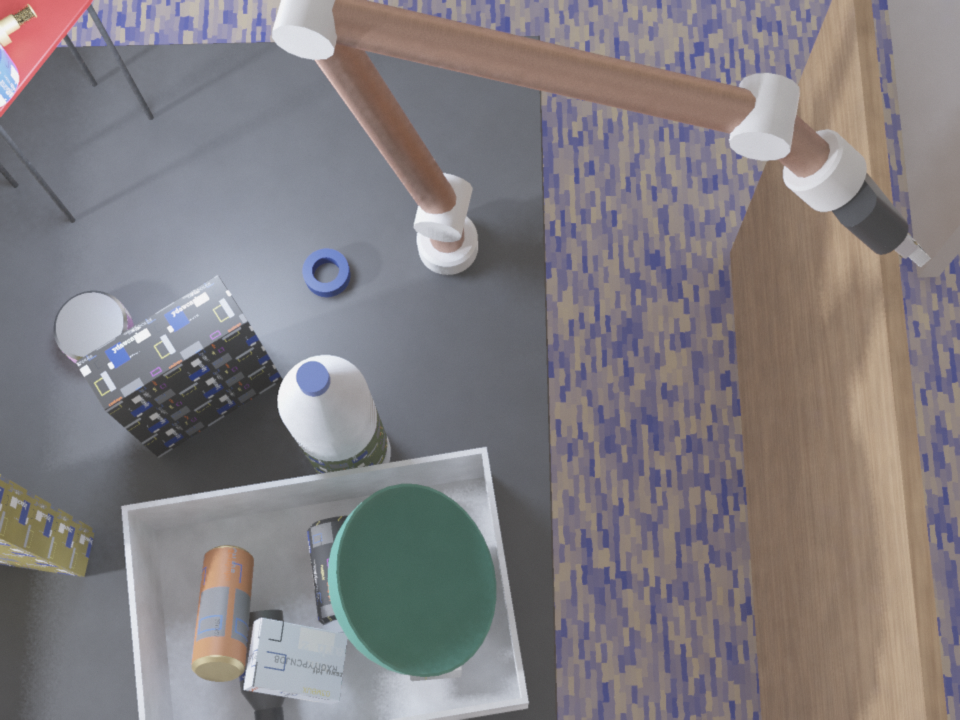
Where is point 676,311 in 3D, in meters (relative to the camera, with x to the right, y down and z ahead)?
(0.344, -0.085, 2.404)

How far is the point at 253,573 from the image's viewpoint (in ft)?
4.937

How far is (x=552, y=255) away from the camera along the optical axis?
244.0 cm

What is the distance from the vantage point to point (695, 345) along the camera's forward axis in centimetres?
238.5

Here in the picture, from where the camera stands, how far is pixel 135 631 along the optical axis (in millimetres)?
1374

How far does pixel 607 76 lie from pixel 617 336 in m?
1.247

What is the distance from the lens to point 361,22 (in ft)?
3.738

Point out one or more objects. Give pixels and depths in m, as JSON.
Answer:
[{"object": "box", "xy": [181, 368], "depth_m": 1.370}]

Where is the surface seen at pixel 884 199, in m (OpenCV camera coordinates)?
(0.370, -0.147, 1.255)

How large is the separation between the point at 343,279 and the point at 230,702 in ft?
1.595

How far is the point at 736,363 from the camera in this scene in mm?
2373

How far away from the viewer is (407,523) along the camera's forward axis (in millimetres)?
1404

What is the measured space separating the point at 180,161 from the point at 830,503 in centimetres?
89.7

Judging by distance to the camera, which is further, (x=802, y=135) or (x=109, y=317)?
(x=109, y=317)

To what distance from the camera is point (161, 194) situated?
1.642 meters

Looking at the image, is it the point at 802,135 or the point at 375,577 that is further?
the point at 375,577

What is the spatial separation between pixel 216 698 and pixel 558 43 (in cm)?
151.3
